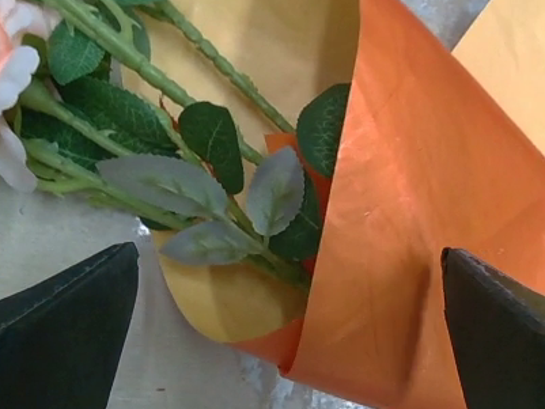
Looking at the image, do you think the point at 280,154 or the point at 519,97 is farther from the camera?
the point at 519,97

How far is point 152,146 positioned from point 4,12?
6.0cm

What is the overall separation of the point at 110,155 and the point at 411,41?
11.1 cm

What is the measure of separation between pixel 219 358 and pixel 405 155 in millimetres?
115

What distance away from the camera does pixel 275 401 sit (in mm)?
220

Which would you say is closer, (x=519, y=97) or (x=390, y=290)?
(x=390, y=290)

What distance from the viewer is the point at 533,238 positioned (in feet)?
0.570

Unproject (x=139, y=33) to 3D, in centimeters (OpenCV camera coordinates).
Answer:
(-5.3, -6.9, 21.3)

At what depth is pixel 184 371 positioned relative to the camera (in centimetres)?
21.5

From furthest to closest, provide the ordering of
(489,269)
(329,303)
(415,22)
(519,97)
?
(519,97), (415,22), (329,303), (489,269)

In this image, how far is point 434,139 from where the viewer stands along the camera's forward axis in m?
0.161

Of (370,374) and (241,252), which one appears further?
(241,252)

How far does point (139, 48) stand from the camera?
21.2 centimetres

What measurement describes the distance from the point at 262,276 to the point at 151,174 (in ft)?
0.192

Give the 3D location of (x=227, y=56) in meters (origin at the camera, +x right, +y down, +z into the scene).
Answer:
(-0.019, -0.063, 0.223)

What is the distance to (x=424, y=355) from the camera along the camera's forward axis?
157 millimetres

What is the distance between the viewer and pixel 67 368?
0.368ft

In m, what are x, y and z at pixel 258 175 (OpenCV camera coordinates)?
(-0.004, -0.009, 0.175)

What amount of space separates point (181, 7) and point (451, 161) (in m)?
0.132

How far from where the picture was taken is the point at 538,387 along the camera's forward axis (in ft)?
0.279

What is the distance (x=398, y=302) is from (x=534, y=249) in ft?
0.186

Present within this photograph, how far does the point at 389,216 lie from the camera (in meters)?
0.154

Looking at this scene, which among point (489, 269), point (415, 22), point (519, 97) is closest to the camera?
point (489, 269)
